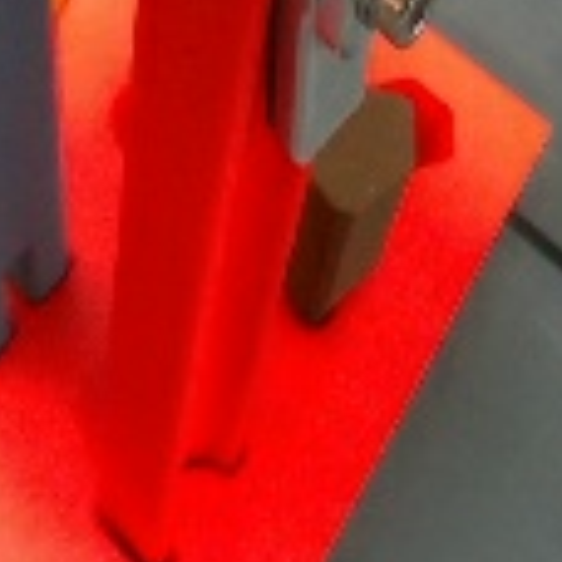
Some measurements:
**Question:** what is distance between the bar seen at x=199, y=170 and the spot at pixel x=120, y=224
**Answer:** 3 cm.

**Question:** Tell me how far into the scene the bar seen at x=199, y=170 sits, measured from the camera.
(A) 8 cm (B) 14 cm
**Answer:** (B)

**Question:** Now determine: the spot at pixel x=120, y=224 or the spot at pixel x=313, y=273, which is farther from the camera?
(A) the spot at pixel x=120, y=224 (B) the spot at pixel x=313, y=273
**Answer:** (B)

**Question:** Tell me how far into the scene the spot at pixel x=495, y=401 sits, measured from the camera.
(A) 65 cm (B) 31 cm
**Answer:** (B)

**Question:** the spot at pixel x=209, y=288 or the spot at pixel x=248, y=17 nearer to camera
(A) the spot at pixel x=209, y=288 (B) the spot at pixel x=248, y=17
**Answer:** (B)

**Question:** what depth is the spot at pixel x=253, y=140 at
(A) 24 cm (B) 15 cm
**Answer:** (B)

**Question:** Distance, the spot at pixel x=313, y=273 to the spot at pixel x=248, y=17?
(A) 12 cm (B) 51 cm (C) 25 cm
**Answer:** (A)

